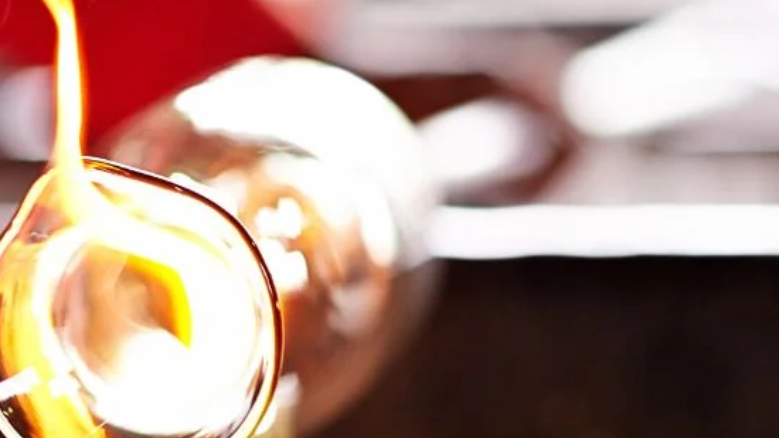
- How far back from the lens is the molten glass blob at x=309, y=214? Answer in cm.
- 48.6 centimetres
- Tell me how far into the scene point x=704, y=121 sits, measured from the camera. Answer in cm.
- 68.6 centimetres
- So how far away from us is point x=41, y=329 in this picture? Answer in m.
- 0.416 metres
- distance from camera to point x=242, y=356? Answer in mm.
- 411 millimetres
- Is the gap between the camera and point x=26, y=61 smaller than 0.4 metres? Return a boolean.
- False
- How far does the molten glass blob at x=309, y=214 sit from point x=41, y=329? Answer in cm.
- 9.0 centimetres
